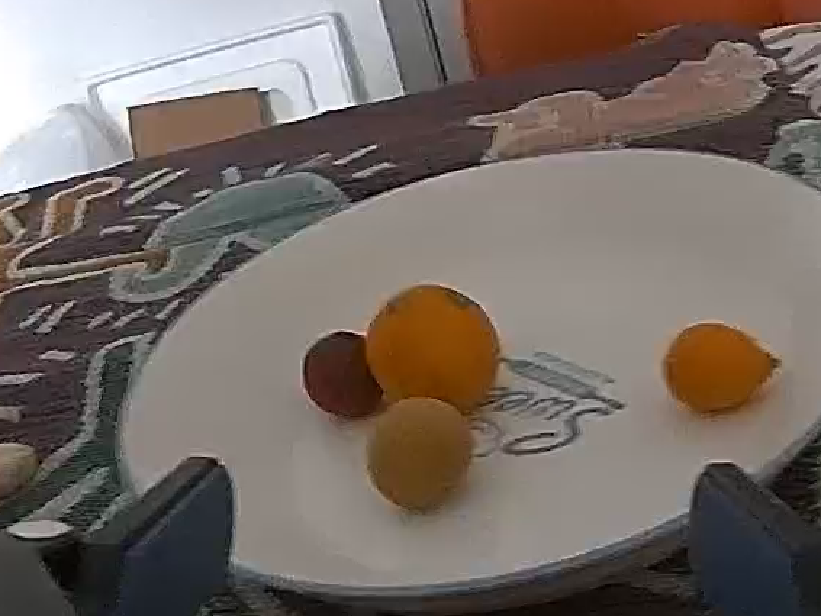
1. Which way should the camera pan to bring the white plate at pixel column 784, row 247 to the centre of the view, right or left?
Right
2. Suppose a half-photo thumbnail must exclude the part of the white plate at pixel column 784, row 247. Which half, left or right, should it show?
Left
